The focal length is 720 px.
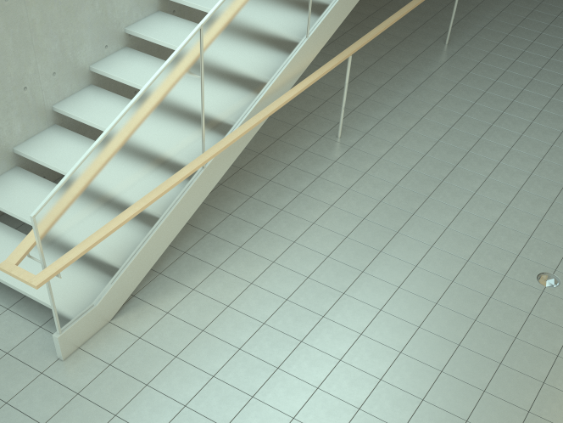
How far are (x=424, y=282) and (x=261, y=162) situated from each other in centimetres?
209

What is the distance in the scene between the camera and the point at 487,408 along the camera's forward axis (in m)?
4.75

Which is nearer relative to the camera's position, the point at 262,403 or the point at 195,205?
the point at 262,403

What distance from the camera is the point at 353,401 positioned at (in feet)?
15.5

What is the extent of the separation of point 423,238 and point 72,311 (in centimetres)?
302

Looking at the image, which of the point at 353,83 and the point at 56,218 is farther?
the point at 353,83

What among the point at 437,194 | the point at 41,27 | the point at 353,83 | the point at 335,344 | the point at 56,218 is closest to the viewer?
the point at 56,218

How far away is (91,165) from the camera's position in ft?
15.0

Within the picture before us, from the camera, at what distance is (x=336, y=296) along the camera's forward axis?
5.60 metres

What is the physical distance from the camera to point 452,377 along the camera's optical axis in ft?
16.3

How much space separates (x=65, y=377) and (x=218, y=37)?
253 cm

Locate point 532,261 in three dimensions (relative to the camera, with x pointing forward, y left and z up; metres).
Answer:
(6.11, -2.08, -0.42)

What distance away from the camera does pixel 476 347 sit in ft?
17.2

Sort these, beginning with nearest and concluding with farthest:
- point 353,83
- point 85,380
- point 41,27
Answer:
point 85,380, point 41,27, point 353,83

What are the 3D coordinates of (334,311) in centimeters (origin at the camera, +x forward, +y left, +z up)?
(545, -40, -74)

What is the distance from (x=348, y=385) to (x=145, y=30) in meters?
3.74

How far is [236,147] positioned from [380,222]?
4.63 ft

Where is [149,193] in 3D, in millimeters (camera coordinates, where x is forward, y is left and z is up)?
(5034, 890, 110)

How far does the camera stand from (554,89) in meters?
8.69

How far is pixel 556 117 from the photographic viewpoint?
816cm

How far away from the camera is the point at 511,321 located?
5.49 m

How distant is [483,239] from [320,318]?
1804 millimetres
